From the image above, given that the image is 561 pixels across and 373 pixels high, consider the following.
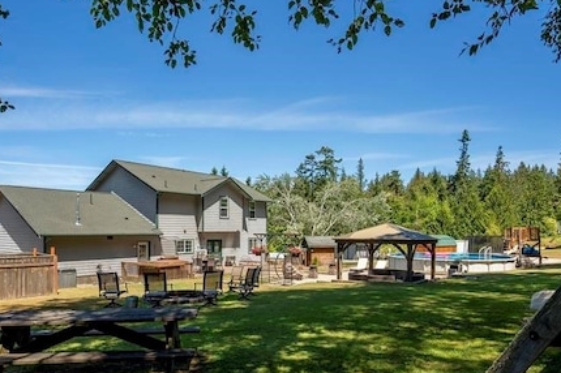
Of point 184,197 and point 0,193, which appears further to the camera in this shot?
point 184,197

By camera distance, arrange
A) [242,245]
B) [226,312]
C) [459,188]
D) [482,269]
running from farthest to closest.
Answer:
1. [459,188]
2. [242,245]
3. [482,269]
4. [226,312]

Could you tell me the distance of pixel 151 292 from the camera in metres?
12.2

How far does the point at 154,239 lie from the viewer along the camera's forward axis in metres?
29.4

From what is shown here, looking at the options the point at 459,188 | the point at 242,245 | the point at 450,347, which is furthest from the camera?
the point at 459,188

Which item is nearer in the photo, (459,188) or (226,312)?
(226,312)

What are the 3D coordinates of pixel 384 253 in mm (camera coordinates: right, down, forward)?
(10651, 7111, 44461)

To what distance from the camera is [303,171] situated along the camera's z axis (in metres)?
65.6

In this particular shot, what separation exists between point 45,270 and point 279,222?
107 ft

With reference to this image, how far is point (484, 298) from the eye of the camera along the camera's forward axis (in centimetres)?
1259

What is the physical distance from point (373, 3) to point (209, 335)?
6341mm

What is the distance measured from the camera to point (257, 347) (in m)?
7.07

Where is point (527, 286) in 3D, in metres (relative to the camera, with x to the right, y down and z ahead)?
(8.67, 3.58, 15.48)

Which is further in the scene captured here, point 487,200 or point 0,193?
point 487,200

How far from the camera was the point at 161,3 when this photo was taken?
5.90 meters

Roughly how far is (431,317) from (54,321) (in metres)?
7.75

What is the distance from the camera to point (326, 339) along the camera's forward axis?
757 cm

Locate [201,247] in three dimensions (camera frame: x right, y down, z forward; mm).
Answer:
(-6363, 4905, 32957)

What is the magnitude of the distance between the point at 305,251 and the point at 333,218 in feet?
39.8

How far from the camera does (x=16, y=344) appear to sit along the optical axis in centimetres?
560

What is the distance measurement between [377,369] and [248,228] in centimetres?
3163

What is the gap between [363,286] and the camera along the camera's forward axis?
1934 centimetres

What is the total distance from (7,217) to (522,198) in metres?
68.6
